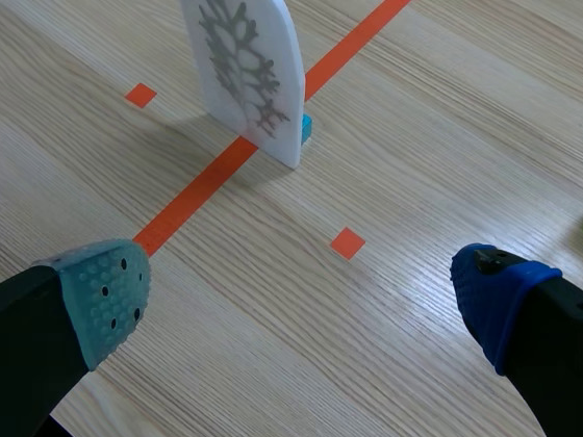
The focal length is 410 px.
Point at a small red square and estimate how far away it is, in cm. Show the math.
Pixel: (347, 243)
Edge pixels: (338, 235), (357, 251)
Size in pixels = √((357 − 338)² + (251 − 235)²) = 25 px
Actual size ≈ 1.9 cm
Depth = focal length × actual size ÷ size in pixels = 410 × 1.9 ÷ 25 = 31.2 cm
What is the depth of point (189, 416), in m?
0.26
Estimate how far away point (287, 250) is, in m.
0.31
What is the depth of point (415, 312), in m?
0.30
